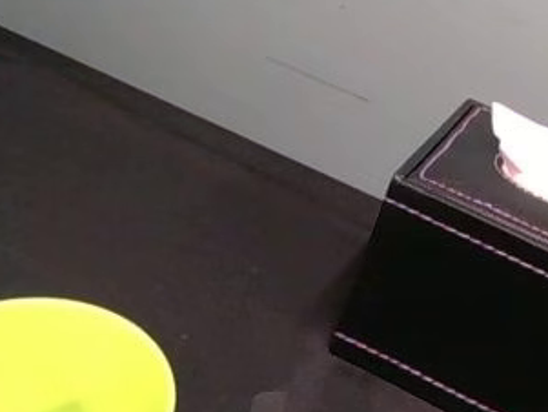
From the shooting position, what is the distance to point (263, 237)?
0.394 meters

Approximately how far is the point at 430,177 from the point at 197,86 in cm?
54.9

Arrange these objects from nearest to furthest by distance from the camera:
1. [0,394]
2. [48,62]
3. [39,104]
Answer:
1. [0,394]
2. [39,104]
3. [48,62]

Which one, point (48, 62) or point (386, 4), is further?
point (386, 4)

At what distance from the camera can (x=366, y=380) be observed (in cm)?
32.0

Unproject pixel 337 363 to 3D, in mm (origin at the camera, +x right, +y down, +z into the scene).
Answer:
(29, 71, 325)

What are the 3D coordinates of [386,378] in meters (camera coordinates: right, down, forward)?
(0.051, 0.078, 0.322)

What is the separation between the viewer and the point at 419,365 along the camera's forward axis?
1.018 feet

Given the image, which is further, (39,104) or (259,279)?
(39,104)

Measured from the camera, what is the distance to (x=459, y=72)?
0.656 metres

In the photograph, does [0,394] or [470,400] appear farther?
[470,400]

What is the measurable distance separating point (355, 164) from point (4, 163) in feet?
1.361

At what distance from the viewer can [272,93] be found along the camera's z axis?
2.499 feet

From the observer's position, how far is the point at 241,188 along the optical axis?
0.432 meters

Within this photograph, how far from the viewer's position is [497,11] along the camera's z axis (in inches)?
24.34

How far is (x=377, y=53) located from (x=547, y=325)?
45.9 cm

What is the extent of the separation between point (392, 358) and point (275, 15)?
1.595 ft

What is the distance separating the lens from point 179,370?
30.4 cm

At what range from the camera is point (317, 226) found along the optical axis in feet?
1.366

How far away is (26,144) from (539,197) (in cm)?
27.7

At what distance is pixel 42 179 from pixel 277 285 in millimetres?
135

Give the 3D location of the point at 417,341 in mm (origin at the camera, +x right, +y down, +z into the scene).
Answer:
(62, 59, 305)

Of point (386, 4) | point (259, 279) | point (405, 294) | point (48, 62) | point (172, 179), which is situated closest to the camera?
point (405, 294)
